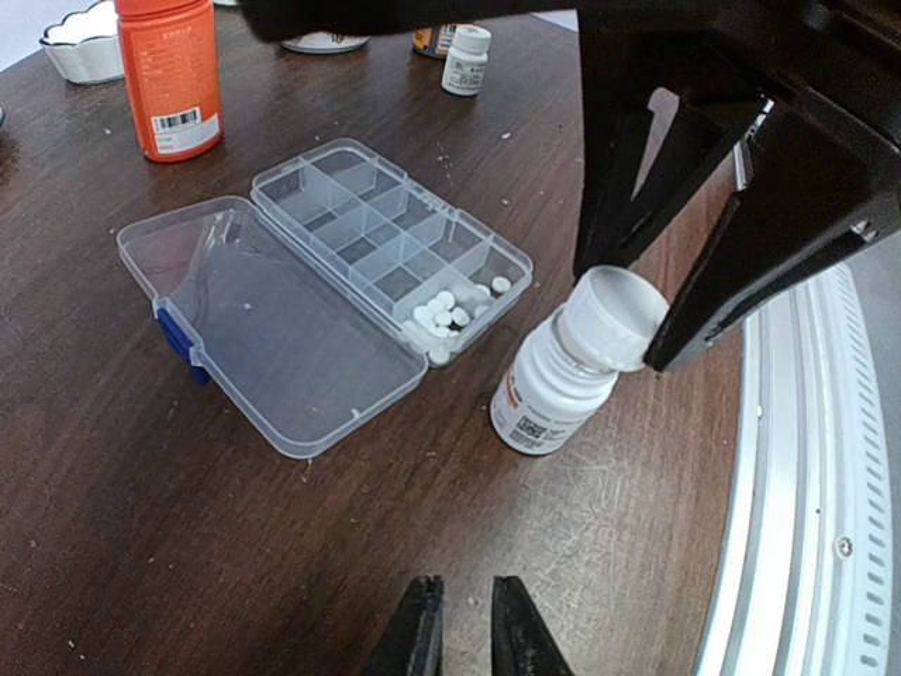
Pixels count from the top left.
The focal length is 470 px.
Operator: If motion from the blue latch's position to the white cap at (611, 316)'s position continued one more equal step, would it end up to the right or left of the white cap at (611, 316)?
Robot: right
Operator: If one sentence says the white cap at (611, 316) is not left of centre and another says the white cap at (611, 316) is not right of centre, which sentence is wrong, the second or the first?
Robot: the second
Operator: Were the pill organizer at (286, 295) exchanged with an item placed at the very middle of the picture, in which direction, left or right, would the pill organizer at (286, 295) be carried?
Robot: right
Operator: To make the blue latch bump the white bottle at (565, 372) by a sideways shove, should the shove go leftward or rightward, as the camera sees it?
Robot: rightward
